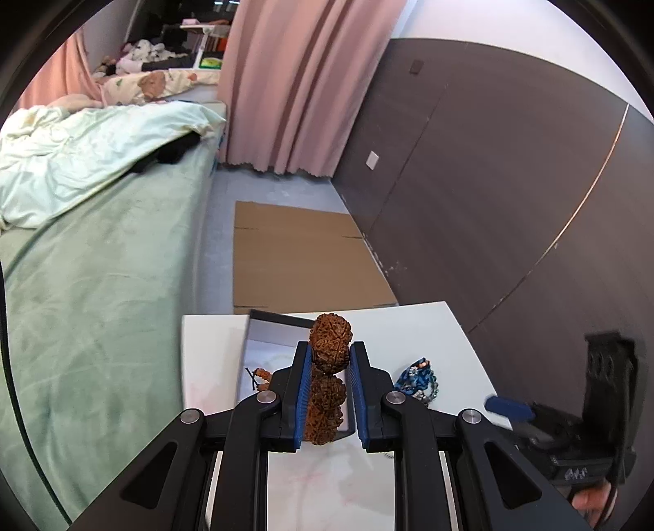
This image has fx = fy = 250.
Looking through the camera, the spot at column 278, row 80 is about 102.9 centimeters away.
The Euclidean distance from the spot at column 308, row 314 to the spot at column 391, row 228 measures 92.2 centimeters.
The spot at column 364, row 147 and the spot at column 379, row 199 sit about 40.2 centimeters from each other.
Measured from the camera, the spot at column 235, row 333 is 27.4 centimeters away.
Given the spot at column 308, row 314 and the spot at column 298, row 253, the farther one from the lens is the spot at column 298, row 253.
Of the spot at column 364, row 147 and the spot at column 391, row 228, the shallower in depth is the spot at column 391, row 228.
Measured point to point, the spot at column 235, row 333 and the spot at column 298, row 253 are 84.6 centimeters apart.
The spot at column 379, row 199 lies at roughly 122.6 centimeters from the camera.
